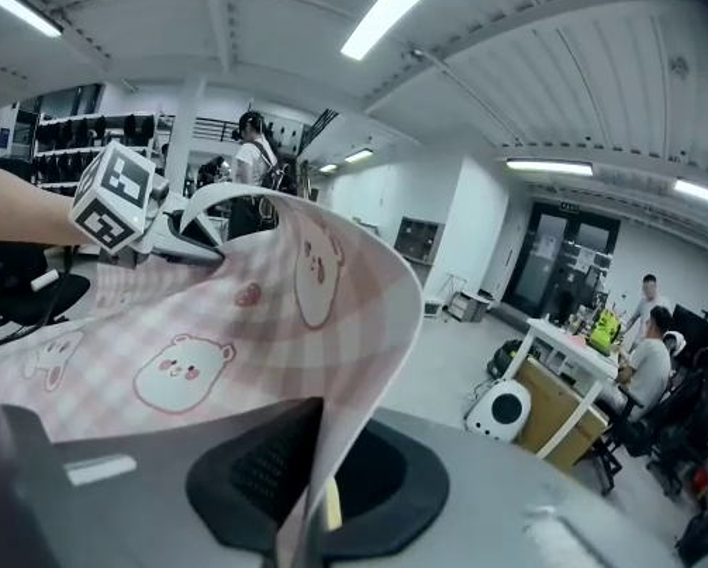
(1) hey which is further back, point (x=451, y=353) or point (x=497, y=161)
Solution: Point (x=497, y=161) is further.
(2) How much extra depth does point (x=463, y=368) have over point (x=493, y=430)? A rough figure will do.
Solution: Roughly 87 centimetres farther from the camera.
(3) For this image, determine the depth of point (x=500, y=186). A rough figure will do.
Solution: Somewhere near 314 centimetres.
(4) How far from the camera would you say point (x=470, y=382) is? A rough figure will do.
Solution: 166 centimetres.
